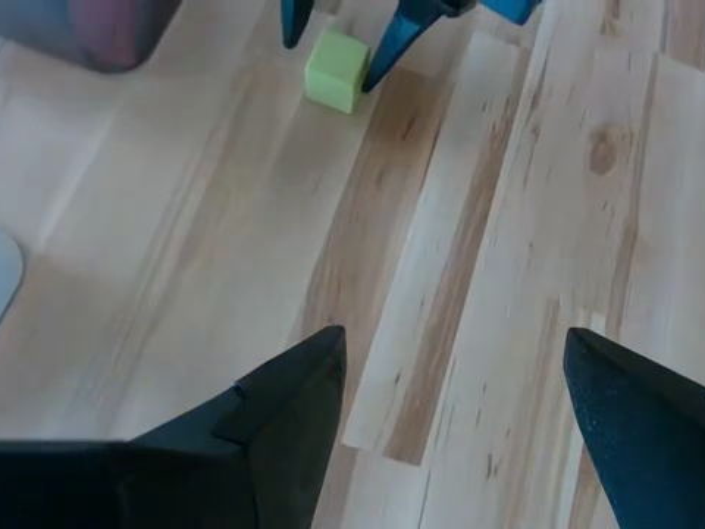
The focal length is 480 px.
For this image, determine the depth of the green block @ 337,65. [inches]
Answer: 10.5 in or so.
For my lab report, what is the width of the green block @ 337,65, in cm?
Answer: I'd say 3.1 cm.
